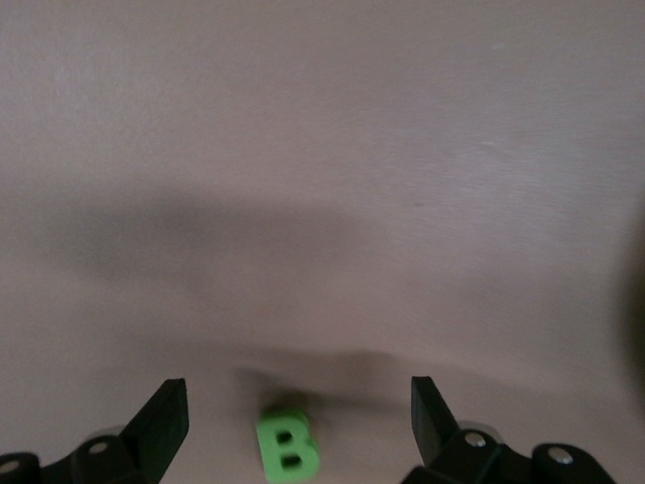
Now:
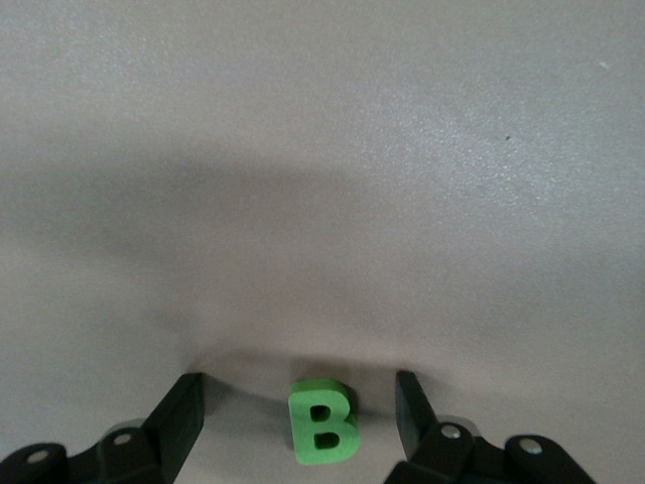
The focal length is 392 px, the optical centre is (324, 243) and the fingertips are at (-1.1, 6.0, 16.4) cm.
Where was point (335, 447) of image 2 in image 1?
[298, 467]
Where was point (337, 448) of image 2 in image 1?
[300, 468]
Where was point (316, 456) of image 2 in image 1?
[282, 474]
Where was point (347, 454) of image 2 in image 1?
[309, 473]
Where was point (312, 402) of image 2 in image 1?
[277, 428]
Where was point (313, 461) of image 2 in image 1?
[280, 478]
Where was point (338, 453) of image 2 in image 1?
[301, 472]
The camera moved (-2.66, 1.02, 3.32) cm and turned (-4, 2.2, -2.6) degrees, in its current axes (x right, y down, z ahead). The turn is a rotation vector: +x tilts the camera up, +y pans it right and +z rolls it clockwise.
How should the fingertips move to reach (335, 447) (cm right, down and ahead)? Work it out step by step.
Match in image 1: (298, 467)
Lens distortion: small
With the camera's turn undone = (298, 467) rotated by (4, -2.2, 2.6) degrees = (275, 431)
Shift in x = 275 - 335 = -60 px
Pixels from centre = 275 - 324 = -49 px
Depth = (focal length * move right - pixels from centre * move ahead) / shift = (392 * (-2.66) - (-49) * 3.32) / (-60) = (-1042.72 - (-162.68)) / (-60) = -880.04 / (-60) = 14.7 cm
Right of the camera = (x - centre x) * depth / focal length = (335 - 324) * 14.7 / 392 = 0.4 cm
Down from the camera = (y - centre y) * depth / focal length = (447 - 243) * 14.7 / 392 = 7.6 cm
From the fingertips = (right, down, depth) - fingertips = (0.4, 7.6, 14.7) - (-1.1, 6.0, 16.4) = (1.5, 1.6, -1.7) cm
Between the fingers? maybe
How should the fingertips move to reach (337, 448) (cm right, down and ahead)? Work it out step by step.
Match in image 1: (300, 468)
Lens distortion: small
With the camera's turn undone = (300, 468) rotated by (4, -2.2, 2.6) degrees = (277, 432)
Shift in x = 277 - 337 = -60 px
Pixels from centre = 277 - 324 = -47 px
Depth = (focal length * move right - pixels from centre * move ahead) / shift = (392 * (-2.66) - (-47) * 3.32) / (-60) = (-1042.72 - (-156.04)) / (-60) = -886.68 / (-60) = 14.8 cm
Right of the camera = (x - centre x) * depth / focal length = (337 - 324) * 14.8 / 392 = 0.5 cm
Down from the camera = (y - centre y) * depth / focal length = (448 - 243) * 14.8 / 392 = 7.7 cm
From the fingertips = (right, down, depth) - fingertips = (0.5, 7.7, 14.8) - (-1.1, 6.0, 16.4) = (1.6, 1.7, -1.6) cm
Between the fingers? maybe
